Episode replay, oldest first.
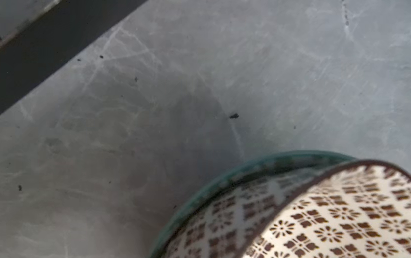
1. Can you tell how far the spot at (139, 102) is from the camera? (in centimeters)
approx. 15.5 cm
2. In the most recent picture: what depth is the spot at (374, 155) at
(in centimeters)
approx. 18.6 cm
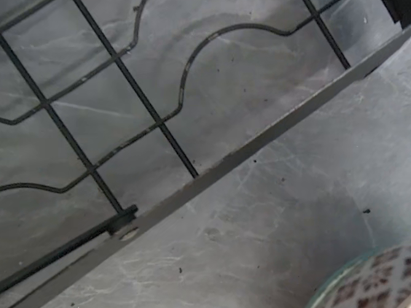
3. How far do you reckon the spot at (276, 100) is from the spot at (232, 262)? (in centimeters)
approx. 8.4 cm
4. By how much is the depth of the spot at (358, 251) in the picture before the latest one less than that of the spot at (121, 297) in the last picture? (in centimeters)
7.7 cm
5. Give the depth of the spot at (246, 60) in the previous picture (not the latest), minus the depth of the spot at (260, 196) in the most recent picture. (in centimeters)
-5.3 cm
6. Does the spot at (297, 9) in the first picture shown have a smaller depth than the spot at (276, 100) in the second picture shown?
yes
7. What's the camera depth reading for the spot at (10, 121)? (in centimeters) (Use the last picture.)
approx. 23.0 cm
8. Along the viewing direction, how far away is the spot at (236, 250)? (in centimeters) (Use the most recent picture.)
approx. 21.8 cm
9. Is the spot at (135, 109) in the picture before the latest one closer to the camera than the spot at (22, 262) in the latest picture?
yes
